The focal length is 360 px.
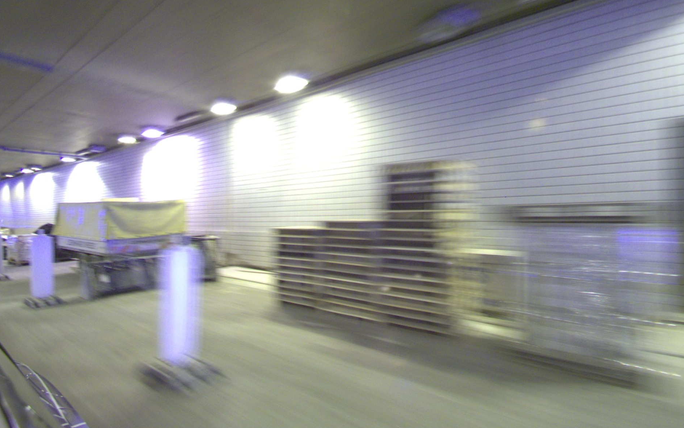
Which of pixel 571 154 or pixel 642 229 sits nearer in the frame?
pixel 642 229

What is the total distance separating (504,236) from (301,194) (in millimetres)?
4584

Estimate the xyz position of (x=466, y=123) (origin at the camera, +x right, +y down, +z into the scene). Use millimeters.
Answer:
(2094, -1490, 6150)

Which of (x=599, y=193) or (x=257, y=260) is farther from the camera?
(x=257, y=260)

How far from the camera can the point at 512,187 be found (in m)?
5.68

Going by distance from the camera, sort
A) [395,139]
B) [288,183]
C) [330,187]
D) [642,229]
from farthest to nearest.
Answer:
[288,183] → [330,187] → [395,139] → [642,229]

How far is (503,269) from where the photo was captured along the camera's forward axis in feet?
16.3

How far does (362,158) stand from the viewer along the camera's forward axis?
7465mm

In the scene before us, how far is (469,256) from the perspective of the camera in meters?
4.52

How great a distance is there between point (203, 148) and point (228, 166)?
1.53m

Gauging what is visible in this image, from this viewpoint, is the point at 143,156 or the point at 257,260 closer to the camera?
the point at 257,260

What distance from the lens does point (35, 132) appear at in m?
12.1

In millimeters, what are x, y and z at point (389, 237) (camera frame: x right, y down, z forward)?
(611, 296, 4732)

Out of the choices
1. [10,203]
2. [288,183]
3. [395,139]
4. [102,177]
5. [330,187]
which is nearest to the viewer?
[395,139]

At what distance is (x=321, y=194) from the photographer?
818 centimetres

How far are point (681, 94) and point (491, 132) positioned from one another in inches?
87.9

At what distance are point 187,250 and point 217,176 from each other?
10.1ft

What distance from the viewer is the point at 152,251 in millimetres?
8998

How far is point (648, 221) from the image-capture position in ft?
10.5

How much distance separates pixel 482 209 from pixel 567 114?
1848 millimetres

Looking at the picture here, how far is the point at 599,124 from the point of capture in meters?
5.00

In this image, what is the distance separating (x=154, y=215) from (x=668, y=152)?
976 cm

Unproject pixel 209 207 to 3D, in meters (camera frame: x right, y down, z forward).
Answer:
(-4.05, -0.20, 11.01)
